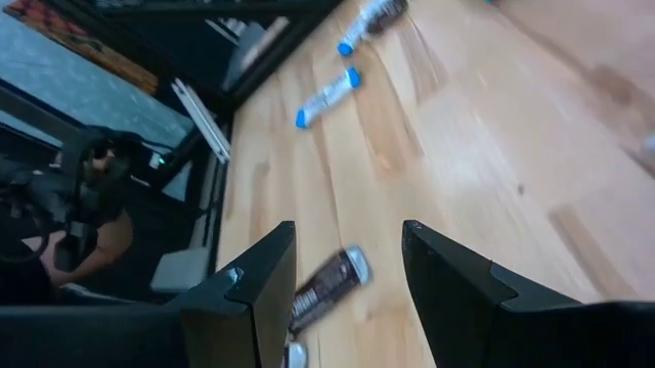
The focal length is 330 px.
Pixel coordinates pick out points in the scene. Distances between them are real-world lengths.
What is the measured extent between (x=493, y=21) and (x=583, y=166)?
14.3cm

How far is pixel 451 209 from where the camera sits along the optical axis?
208 mm

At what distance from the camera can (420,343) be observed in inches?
7.27

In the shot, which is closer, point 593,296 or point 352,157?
point 593,296

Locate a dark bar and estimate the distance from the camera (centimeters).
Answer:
(328, 284), 24.1 centimeters

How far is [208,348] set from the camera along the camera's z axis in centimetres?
4.0

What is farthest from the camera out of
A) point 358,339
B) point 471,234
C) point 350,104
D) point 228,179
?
point 228,179

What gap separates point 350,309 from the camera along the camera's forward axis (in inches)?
9.01

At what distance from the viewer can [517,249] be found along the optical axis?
171mm

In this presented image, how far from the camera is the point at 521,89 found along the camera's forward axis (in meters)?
0.21

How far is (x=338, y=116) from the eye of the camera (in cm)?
34.8

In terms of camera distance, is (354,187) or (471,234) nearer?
(471,234)

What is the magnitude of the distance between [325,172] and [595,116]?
20.5 centimetres

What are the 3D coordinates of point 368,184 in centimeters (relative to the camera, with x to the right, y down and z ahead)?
(3.4, 0.1, 27.1)

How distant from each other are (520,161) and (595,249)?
0.06 meters

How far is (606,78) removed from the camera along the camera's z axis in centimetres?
17.6

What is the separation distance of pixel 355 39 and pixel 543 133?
0.26m

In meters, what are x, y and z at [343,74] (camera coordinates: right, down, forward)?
(0.019, -0.121, 0.372)
